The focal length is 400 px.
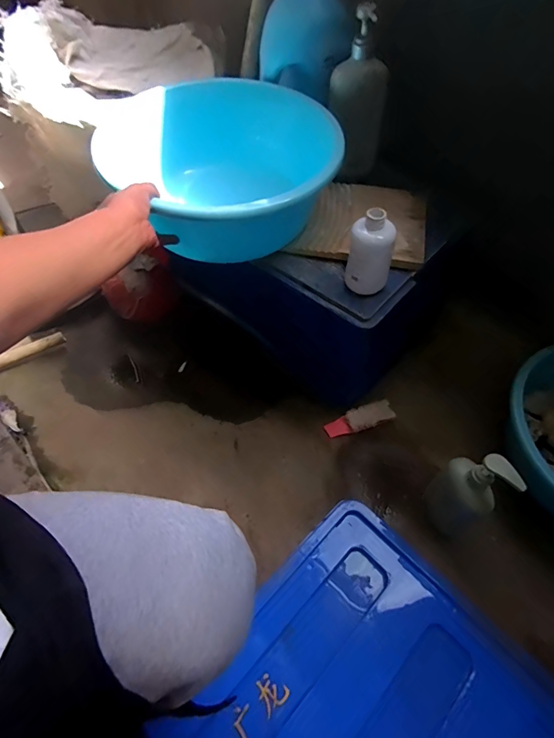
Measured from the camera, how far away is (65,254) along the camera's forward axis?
14.76 inches

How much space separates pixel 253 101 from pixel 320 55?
0.138m

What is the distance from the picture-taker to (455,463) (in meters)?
0.613

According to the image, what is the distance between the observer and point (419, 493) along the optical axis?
2.398ft

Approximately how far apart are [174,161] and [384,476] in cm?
70.1

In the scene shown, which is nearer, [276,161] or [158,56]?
[276,161]

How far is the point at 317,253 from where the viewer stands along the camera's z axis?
2.161ft

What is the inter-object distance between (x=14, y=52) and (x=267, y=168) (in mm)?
537

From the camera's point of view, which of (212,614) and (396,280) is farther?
(396,280)

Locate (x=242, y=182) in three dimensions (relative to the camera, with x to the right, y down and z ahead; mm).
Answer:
(-67, -360, 767)

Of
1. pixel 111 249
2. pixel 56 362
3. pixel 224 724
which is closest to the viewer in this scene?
pixel 111 249

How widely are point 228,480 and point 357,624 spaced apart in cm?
30.0

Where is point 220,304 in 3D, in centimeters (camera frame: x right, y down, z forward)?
(-12.8, -14.5, 89.1)

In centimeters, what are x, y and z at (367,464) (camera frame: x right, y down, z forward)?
(17.5, 18.5, 76.7)

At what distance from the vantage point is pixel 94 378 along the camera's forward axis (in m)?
0.844

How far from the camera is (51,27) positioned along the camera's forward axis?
815 millimetres

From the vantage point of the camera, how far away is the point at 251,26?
788mm

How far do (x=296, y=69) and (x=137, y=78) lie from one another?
1.131 feet

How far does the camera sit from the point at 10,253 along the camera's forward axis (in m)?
0.328

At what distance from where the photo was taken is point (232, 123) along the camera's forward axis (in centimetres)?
70.2

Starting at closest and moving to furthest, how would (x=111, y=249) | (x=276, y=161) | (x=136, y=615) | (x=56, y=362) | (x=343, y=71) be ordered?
(x=136, y=615) < (x=111, y=249) < (x=343, y=71) < (x=276, y=161) < (x=56, y=362)

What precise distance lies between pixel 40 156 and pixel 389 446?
0.948 metres

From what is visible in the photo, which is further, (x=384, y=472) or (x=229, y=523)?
(x=384, y=472)
